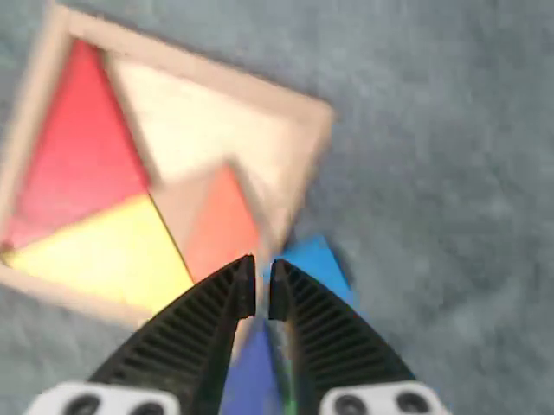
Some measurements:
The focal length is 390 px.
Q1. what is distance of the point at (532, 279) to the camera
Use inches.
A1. 7.3 in

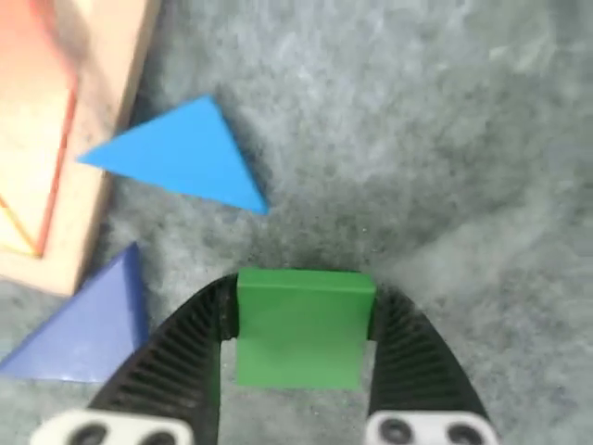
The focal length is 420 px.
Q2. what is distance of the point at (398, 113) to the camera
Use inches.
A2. 4.4 in

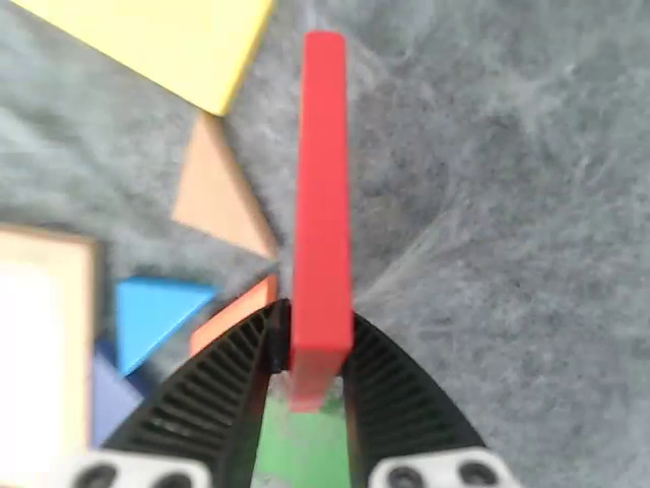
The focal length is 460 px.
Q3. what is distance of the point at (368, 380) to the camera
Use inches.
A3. 3.8 in

